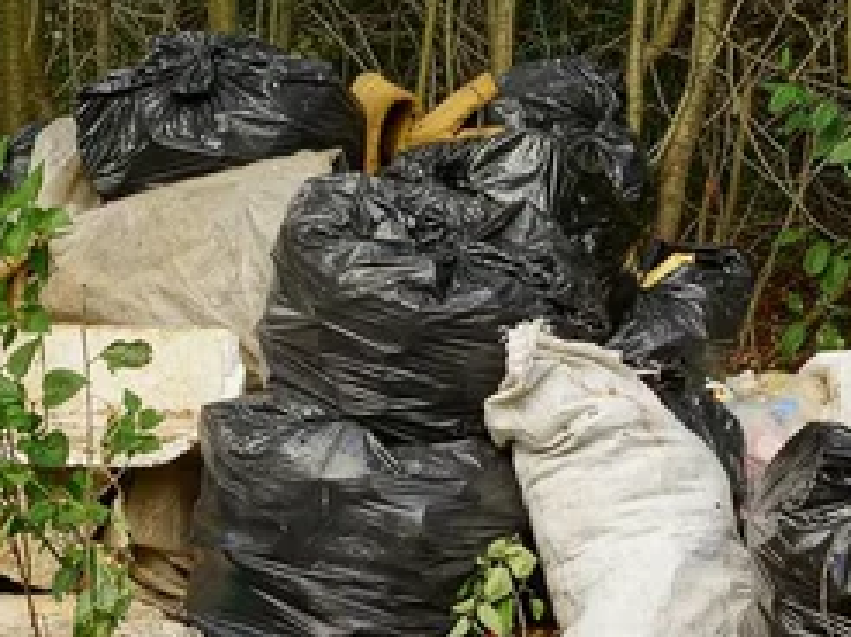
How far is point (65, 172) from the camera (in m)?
4.852
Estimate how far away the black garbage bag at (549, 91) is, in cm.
488.3
